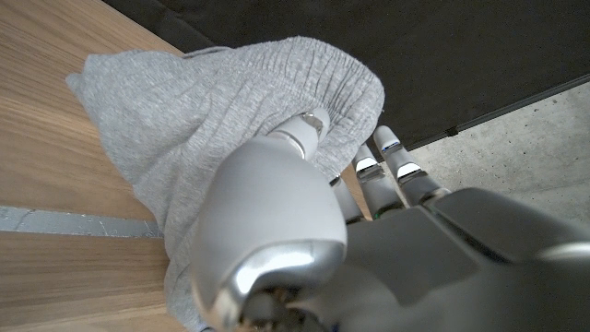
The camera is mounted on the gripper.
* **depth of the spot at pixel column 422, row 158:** 70.0 cm.
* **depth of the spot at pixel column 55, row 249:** 18.4 cm.
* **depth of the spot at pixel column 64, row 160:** 20.4 cm.
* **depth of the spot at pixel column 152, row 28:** 28.7 cm.
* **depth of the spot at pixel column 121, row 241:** 21.7 cm.
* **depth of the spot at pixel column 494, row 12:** 28.5 cm.
